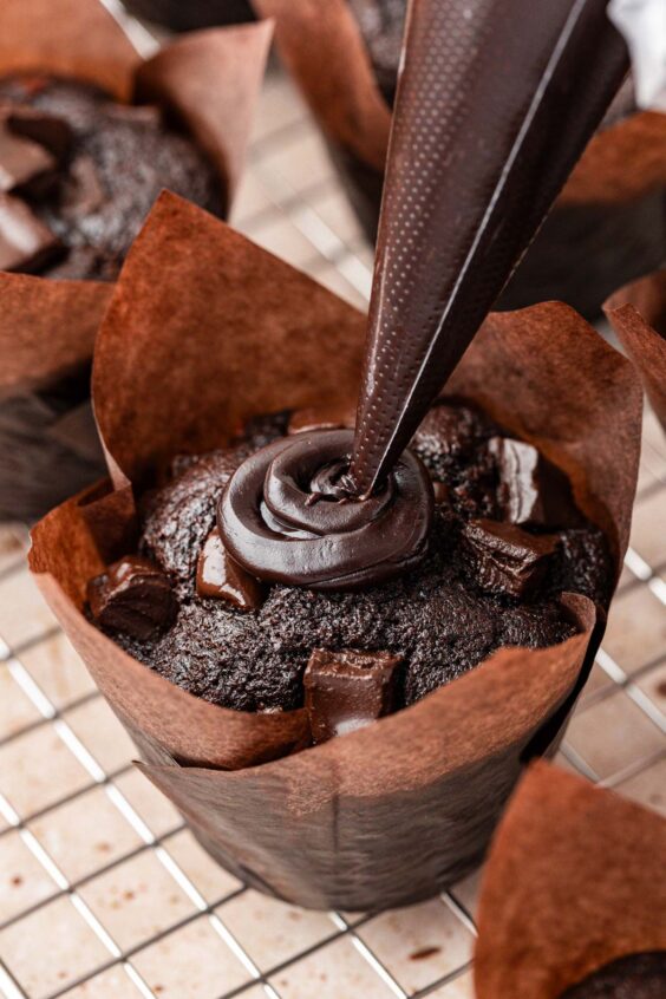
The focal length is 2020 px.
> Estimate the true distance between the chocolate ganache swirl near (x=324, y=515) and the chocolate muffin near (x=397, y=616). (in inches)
0.7 inches
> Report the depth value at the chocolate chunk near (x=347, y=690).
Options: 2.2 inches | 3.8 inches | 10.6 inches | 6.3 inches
10.6 inches
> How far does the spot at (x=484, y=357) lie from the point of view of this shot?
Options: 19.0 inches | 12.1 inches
12.1 inches
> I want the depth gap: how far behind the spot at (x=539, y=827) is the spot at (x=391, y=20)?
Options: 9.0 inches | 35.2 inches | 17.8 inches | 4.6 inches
4.6 inches
